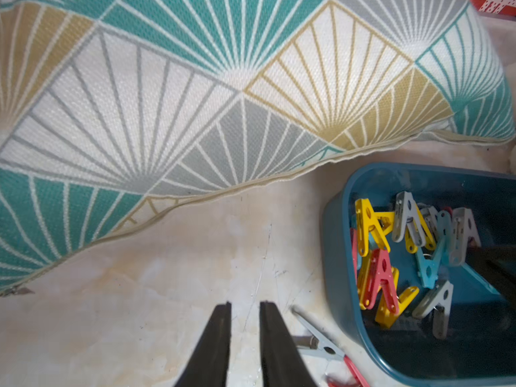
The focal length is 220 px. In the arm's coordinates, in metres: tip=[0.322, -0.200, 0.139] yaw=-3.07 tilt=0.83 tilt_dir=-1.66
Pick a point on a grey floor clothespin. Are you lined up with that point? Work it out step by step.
Grey floor clothespin: pixel (318, 339)
Spot straight below the gripper: (219, 292)
Offset right in the image ≈ 0.092 m
Offset up in the image ≈ -0.037 m
Image right, in the arm's axes = (cos(yaw), sin(yaw)) = (cos(-3.07), sin(-3.07)) = (-0.997, -0.072)
Image up, in the arm's axes = (-sin(yaw), cos(yaw)) = (0.072, -0.997)
Move = offset right × image right + offset up × image up = 0.092 × (-0.997, -0.072) + (-0.037) × (0.072, -0.997) = (-0.094, 0.030) m
New position = tip + move = (0.322, -0.200) + (-0.094, 0.030) = (0.228, -0.170) m
Length of the move = √((-0.094)² + 0.030²) = 0.099 m
Lined up (within 0.02 m)? 0.099 ≥ 0.02, so no
